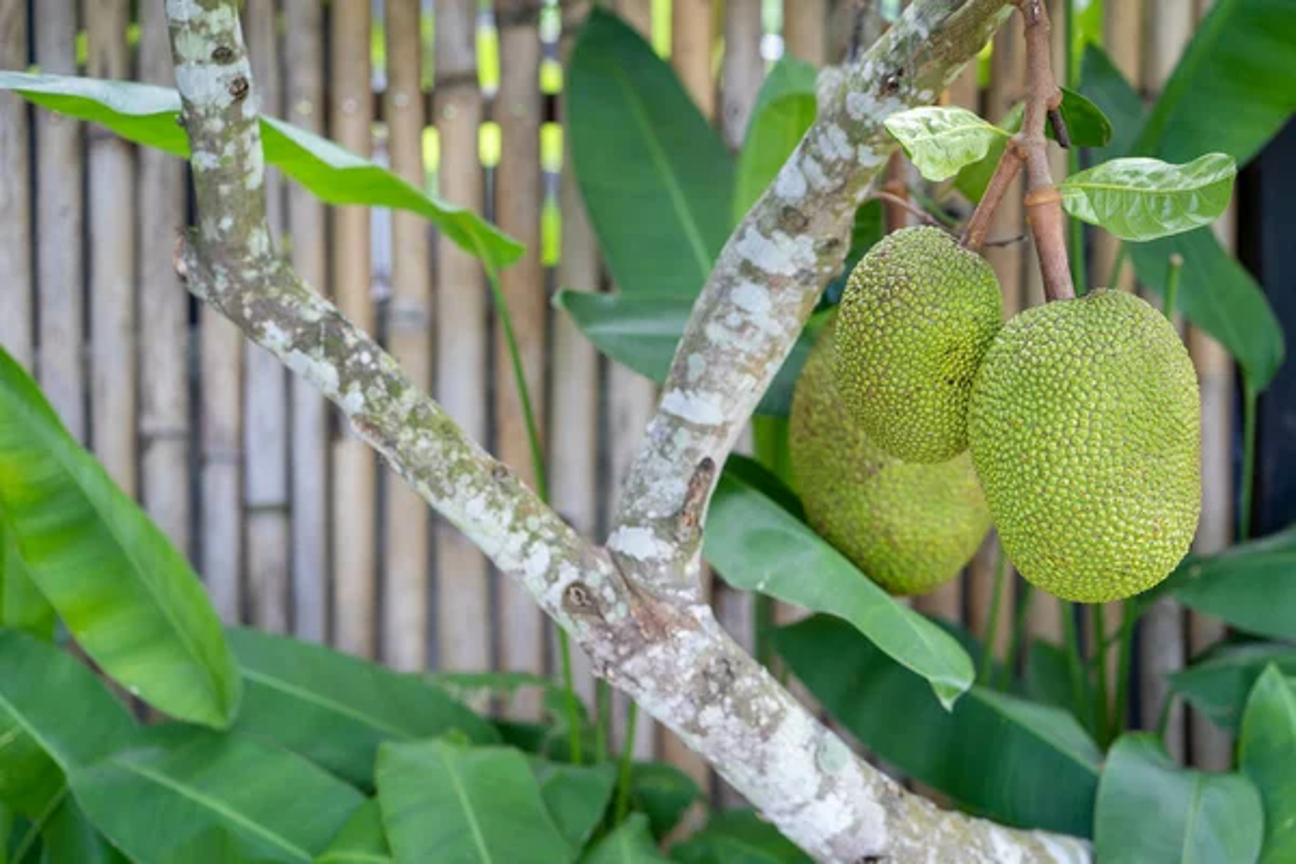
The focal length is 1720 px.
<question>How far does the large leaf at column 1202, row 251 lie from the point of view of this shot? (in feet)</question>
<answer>The camera is 5.6 ft from the large leaf at column 1202, row 251.</answer>
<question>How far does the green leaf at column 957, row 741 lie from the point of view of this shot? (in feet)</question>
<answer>The camera is 5.1 ft from the green leaf at column 957, row 741.</answer>
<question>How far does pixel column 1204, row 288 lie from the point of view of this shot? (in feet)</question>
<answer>The camera is 5.6 ft from pixel column 1204, row 288.</answer>
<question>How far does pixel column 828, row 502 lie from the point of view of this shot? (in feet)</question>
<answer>The camera is 4.7 ft from pixel column 828, row 502.</answer>
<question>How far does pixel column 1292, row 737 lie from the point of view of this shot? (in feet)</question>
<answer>The camera is 4.7 ft from pixel column 1292, row 737.</answer>
